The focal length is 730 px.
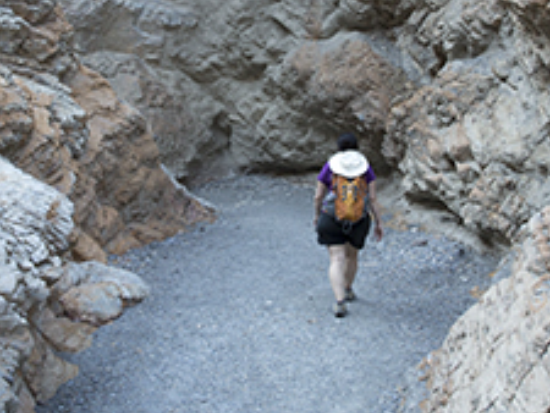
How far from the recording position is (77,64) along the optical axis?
35.5ft

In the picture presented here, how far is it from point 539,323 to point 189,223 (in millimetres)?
7352

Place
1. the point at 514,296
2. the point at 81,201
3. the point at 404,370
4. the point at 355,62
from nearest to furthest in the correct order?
the point at 514,296, the point at 404,370, the point at 81,201, the point at 355,62

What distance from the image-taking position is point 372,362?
21.7 ft

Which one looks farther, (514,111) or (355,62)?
(355,62)

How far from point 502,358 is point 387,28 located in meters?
11.2

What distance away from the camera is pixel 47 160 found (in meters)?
8.32

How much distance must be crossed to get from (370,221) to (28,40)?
5.40m

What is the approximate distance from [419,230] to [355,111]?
3668 millimetres

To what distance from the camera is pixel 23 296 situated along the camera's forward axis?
17.6 ft

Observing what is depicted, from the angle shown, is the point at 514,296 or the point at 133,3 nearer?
the point at 514,296

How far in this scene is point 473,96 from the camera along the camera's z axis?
36.1 feet

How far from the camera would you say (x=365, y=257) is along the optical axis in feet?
32.3

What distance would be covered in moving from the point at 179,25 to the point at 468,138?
7.65m

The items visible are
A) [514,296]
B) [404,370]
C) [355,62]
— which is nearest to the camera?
[514,296]

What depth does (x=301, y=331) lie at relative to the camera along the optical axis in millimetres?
7288

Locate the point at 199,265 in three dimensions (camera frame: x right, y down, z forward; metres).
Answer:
(-1.00, 0.72, 9.72)

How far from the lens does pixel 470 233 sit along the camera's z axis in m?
10.6

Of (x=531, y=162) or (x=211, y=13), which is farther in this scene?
(x=211, y=13)

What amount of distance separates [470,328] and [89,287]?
3.40 metres

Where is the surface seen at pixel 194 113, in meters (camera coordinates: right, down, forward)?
(-1.78, -2.07, 15.87)

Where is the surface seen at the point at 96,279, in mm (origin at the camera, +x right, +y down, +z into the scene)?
(-1713, 672, 7110)

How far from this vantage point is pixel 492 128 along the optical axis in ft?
33.7
